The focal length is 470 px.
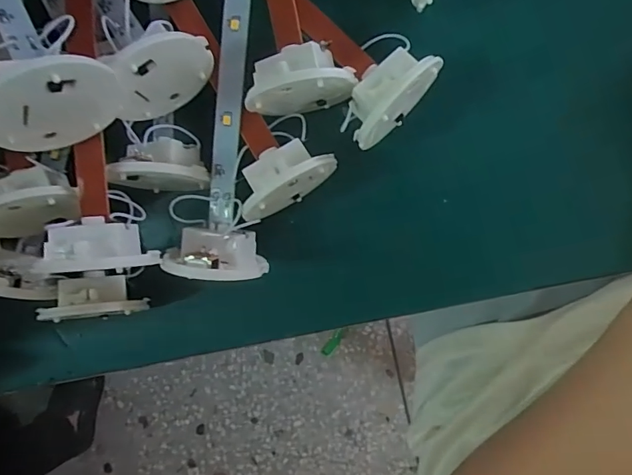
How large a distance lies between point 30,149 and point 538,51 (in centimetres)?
19.1

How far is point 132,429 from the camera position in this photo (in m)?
1.019

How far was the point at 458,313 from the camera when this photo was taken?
0.318 metres

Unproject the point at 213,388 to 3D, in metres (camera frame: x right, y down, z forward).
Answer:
(-0.213, 0.315, 0.997)

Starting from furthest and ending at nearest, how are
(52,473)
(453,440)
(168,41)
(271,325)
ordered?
(52,473) > (453,440) > (271,325) > (168,41)

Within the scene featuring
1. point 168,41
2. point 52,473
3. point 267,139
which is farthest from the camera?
point 52,473

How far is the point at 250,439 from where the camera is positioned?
0.988 meters

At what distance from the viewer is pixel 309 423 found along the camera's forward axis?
0.971m

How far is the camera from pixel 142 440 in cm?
101.3

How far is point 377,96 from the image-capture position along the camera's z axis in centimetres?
15.1

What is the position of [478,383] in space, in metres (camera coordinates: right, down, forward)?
(0.101, 0.091, 0.291)

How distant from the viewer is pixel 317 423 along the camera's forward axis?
3.174ft

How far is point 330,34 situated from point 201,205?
7.7 centimetres

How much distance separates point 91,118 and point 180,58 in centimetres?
3.4

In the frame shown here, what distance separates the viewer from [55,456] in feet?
3.140

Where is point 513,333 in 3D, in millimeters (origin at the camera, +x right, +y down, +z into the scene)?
(119, 58, 281)

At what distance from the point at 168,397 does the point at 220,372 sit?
4.97 inches

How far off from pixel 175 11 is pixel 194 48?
30mm

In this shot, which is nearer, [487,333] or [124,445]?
[487,333]

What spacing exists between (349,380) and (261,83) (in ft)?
2.861

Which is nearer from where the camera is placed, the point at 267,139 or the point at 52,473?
the point at 267,139

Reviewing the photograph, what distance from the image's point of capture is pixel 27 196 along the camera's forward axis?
0.158 metres

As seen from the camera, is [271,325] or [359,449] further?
[359,449]
